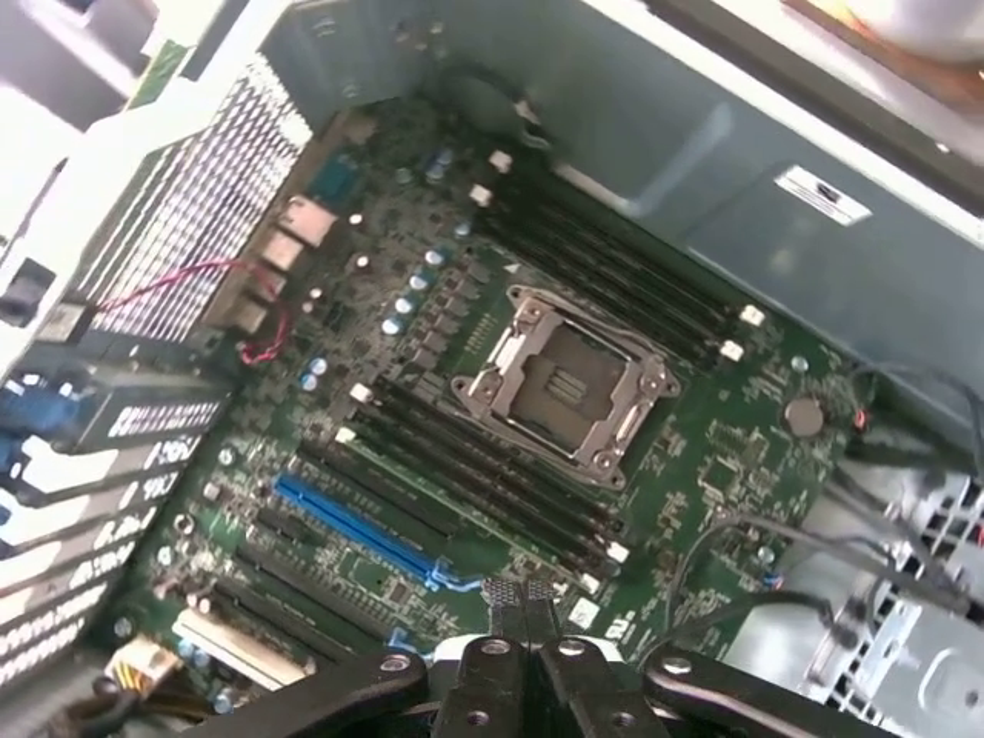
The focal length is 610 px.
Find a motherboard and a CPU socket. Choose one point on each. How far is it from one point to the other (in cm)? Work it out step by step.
Motherboard: at (514, 391), depth ≈ 30.3 cm
CPU socket: at (569, 385), depth ≈ 31.1 cm
Offset across the image ≈ 2.9 cm
Depth offset = 31.1 - 30.3 = 0.8 cm
Total distance = √(offset across the image² + depth offset²) = √(2.9² + 0.8²) = 3.0 cm
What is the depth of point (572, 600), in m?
0.309
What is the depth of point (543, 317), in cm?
30.5
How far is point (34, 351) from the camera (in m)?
0.166
